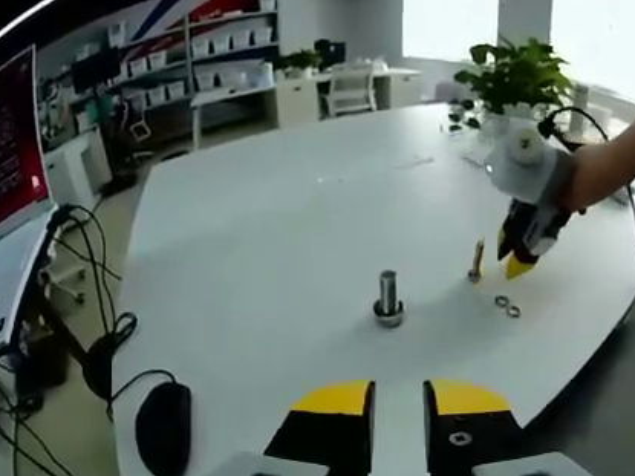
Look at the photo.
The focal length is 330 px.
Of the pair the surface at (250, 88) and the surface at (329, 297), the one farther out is the surface at (250, 88).
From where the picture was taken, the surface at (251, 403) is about 304 millimetres away.
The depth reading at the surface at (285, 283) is 452 millimetres.
